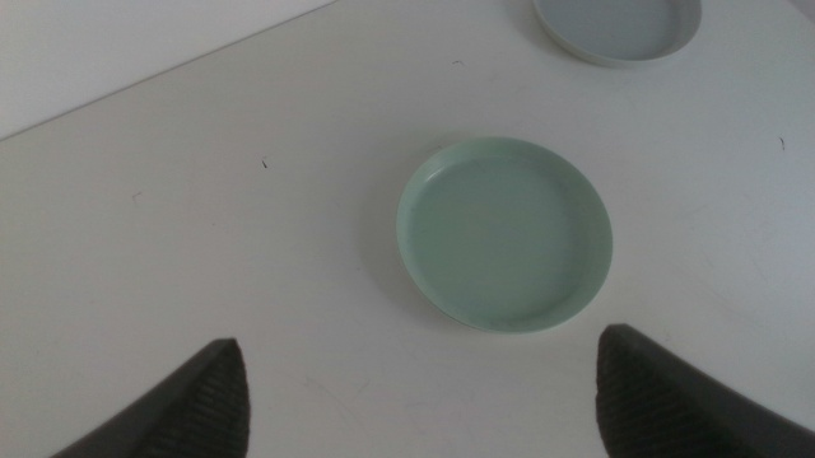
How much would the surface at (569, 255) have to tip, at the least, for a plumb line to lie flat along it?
70°.
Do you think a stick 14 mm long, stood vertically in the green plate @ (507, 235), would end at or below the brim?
Yes.
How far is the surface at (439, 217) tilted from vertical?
83°.
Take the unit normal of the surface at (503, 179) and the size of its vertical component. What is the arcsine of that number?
75°.
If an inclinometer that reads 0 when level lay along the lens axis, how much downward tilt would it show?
62°.
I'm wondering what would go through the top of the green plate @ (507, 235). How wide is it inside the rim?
179 mm.
